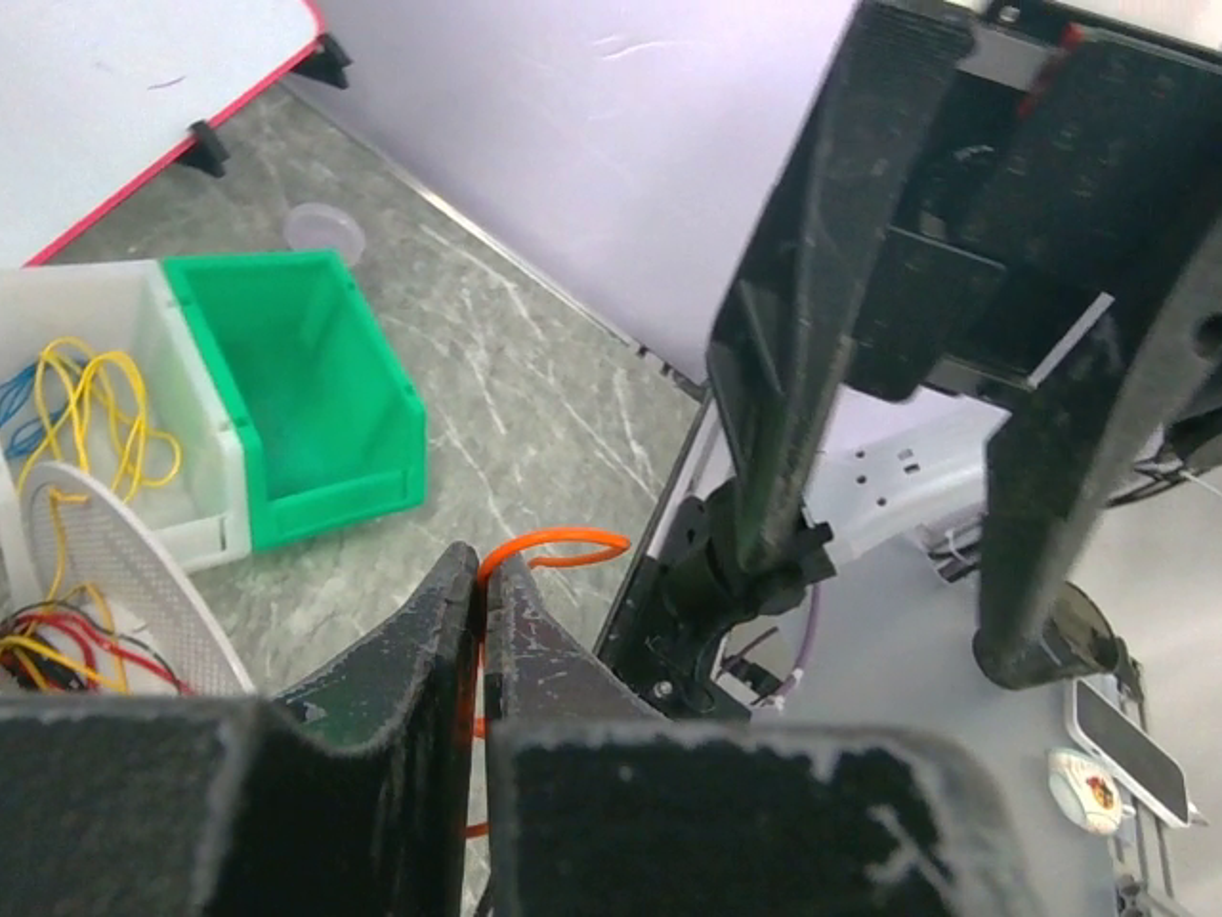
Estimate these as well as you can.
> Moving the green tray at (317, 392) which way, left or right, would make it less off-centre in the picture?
right
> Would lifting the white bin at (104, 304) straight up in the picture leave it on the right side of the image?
no
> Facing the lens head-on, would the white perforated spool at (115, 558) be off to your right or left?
right
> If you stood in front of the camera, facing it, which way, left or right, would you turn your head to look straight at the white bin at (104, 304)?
right
